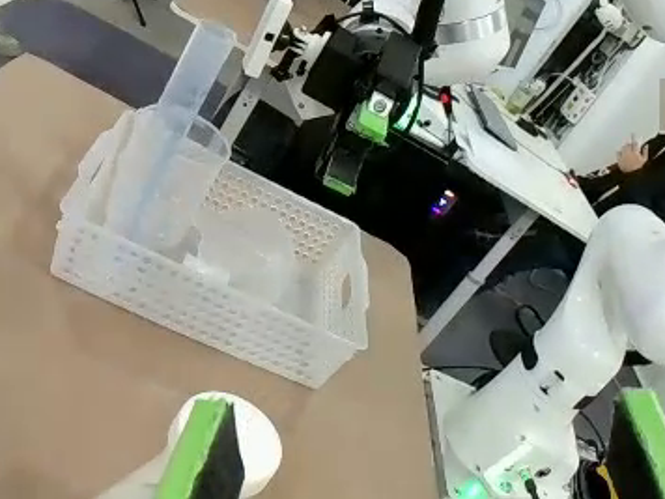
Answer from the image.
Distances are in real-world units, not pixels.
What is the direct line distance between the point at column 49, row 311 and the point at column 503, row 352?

2401 millimeters

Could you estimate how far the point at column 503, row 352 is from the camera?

2702 millimeters

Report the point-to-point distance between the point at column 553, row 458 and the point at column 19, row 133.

767 millimeters

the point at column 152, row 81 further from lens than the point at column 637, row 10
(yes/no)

yes

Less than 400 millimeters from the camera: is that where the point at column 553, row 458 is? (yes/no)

no

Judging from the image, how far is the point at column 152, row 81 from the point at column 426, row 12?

2653 millimeters

